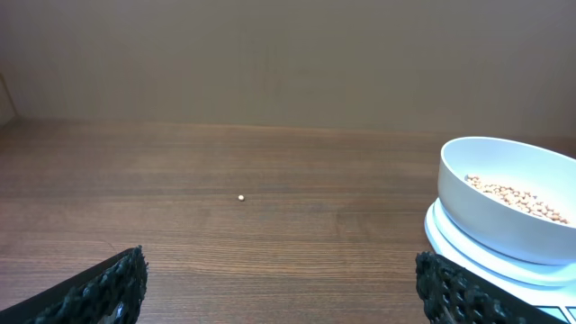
Prompt: What's the z-distance of the bowl at <504, 209> from the camera? Round it. Reply in plain English.
Response: That's 25 centimetres.

Prompt: What's the z-distance of the stray bean at <240, 198> from the camera? Round it. Reply in plain English.
Response: That's 40 centimetres.

Prompt: Work out how far left or right the stray bean at <240, 198> is from the claw. Round it. Reply in plain English.
Response: Something like 7 centimetres to the left.

Prompt: Which way, and how far, should the hand shift sideways to be centered on the bowl at <504, 209>? Round it. Reply in plain English.
Response: Close to 18 centimetres to the right.

